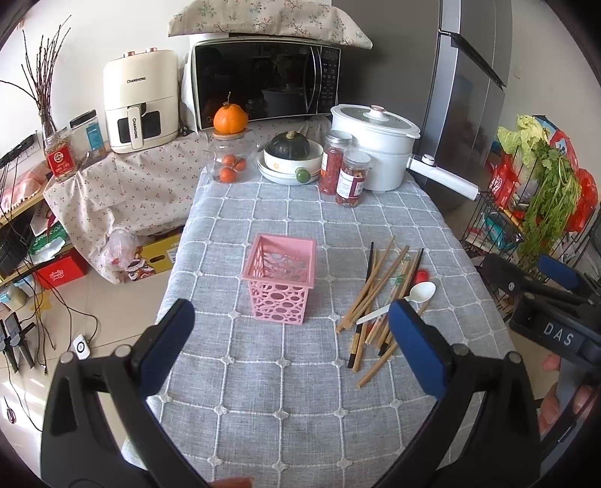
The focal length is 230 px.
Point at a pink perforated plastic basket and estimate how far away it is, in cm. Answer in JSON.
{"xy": [278, 271], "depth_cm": 33.4}
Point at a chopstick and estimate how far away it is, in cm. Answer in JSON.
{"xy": [366, 378], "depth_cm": 23.9}
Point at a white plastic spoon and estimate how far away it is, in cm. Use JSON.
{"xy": [424, 290], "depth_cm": 34.0}
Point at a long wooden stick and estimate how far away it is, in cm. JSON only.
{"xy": [374, 273], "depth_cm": 36.2}
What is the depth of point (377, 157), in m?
0.481
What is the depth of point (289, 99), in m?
0.615
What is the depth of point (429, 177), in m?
0.498
